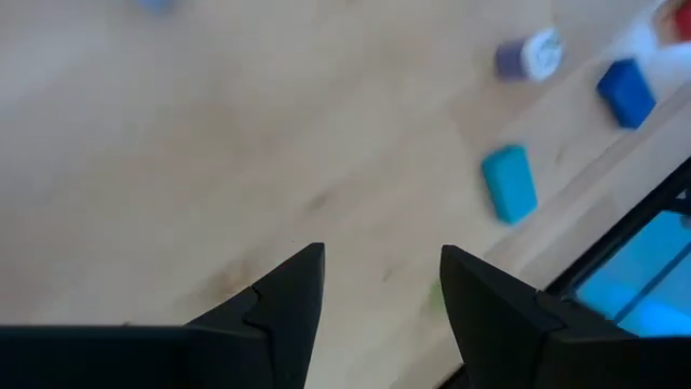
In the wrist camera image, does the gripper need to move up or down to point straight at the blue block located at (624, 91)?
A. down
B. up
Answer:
B
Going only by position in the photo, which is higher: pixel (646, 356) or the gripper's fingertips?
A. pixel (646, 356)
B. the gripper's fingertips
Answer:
B
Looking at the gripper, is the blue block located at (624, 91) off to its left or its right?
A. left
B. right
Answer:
B
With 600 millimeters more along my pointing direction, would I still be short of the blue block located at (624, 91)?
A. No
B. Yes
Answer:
A
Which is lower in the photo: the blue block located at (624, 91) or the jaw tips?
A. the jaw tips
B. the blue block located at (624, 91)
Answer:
A
